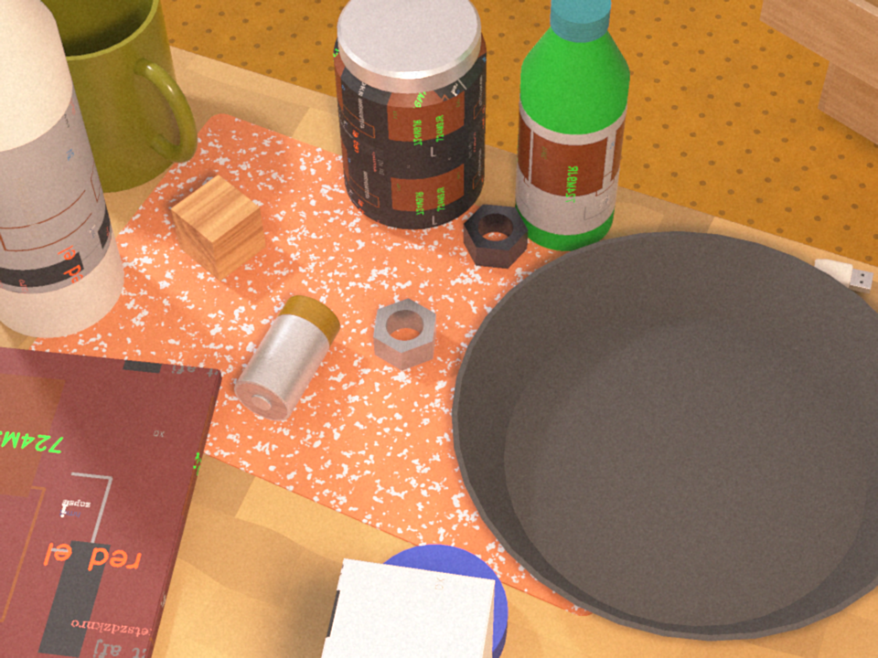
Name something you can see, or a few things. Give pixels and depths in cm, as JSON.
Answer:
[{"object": "USB stick", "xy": [847, 274], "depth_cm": 89.1}, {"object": "nut", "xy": [498, 224], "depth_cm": 91.6}]

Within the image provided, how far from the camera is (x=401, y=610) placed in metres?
0.565

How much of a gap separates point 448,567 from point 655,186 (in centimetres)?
147.9

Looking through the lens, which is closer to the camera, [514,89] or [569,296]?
[569,296]

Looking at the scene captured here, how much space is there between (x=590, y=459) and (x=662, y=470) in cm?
3.7

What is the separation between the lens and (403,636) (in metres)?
0.559

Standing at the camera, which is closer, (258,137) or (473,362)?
(473,362)

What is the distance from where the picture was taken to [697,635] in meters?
0.724

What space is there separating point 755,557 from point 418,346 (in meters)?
0.207

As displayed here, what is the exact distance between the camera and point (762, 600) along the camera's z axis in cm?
77.8

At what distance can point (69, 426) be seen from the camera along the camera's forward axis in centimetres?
83.6

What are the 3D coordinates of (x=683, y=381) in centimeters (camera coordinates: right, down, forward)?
(13.1, 2.8, 85.5)

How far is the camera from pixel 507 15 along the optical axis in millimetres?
2396

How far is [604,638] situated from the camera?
0.774 meters

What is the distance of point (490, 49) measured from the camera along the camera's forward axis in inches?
92.63

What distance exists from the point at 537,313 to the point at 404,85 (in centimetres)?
13.9

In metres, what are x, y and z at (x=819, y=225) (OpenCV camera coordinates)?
(0.510, -0.139, 2.149)

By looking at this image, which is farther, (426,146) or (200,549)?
(426,146)
